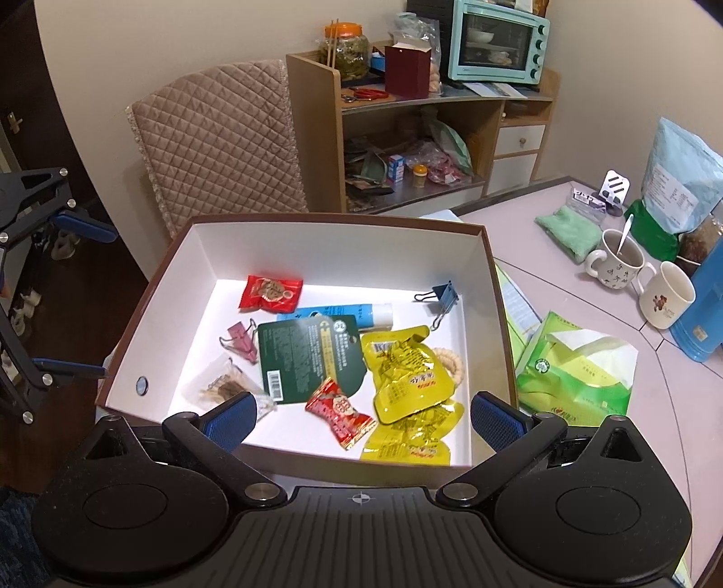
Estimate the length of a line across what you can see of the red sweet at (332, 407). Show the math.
True size ≈ 6.7 cm
Opposite edges: (316, 391), (362, 437)
Apparent size = sqrt((362 - 316)^2 + (437 - 391)^2) = 65 px
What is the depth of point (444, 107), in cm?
109.8
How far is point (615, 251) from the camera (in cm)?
43.2
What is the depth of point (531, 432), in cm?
7.7
